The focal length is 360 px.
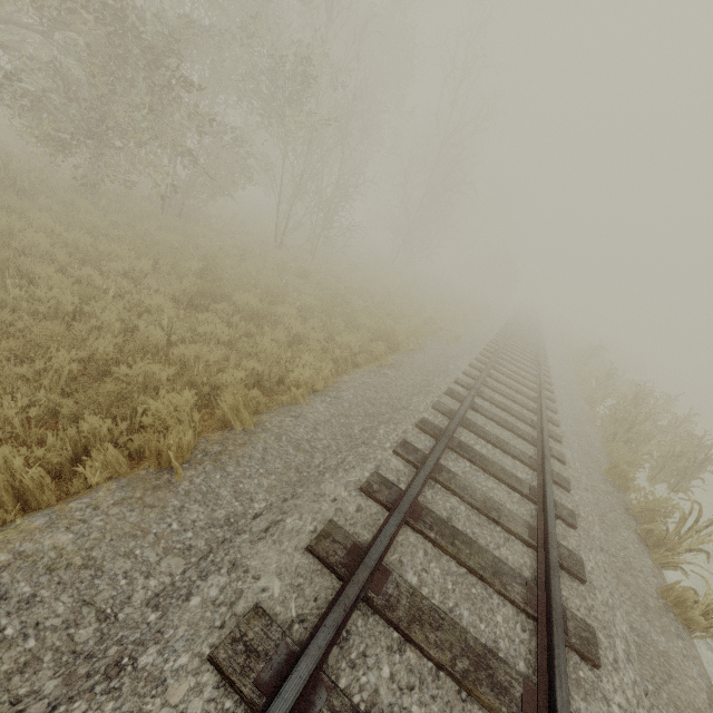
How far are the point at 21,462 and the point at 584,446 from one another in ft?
32.1

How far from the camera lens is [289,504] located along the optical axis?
3371mm

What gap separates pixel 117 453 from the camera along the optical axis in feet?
11.0

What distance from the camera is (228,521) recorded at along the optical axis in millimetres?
3053

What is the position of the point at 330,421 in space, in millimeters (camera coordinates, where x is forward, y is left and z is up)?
(5023, 369, -918)

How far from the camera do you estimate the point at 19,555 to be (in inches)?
90.2

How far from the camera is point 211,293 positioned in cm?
764

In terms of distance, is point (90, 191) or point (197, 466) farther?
point (90, 191)

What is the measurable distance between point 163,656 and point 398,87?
3347 cm

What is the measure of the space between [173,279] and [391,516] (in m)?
6.54

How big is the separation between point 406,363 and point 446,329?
688cm

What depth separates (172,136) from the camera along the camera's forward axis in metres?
9.25

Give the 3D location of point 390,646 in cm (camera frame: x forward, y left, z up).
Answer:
(253, -24, -206)

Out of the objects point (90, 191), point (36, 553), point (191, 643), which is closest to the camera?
point (191, 643)

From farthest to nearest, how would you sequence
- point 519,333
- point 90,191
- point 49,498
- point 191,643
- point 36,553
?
1. point 519,333
2. point 90,191
3. point 49,498
4. point 36,553
5. point 191,643

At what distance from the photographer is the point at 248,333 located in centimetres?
734

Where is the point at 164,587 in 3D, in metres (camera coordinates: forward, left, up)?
(2.43, 1.31, -1.58)

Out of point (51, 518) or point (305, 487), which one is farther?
point (305, 487)

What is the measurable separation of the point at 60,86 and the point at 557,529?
1453 centimetres

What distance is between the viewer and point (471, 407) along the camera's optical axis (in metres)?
7.11

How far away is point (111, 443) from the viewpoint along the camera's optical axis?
367cm

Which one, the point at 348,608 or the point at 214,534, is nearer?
the point at 348,608

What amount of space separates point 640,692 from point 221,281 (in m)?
9.91
